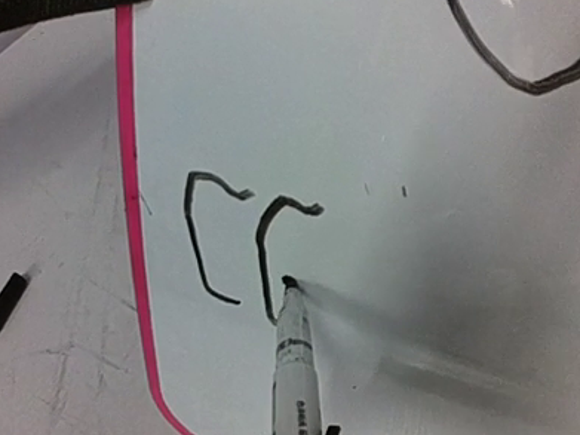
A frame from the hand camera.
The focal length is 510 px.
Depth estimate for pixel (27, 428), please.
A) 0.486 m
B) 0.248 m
B) 0.248 m
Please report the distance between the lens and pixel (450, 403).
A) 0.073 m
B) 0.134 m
B) 0.134 m
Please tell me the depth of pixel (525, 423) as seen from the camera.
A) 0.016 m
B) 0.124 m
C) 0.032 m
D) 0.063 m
B) 0.124 m
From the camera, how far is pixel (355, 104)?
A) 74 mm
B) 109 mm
B) 109 mm
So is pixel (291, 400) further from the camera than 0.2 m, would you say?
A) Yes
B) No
B) No
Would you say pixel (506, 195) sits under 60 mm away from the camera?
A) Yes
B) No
B) No
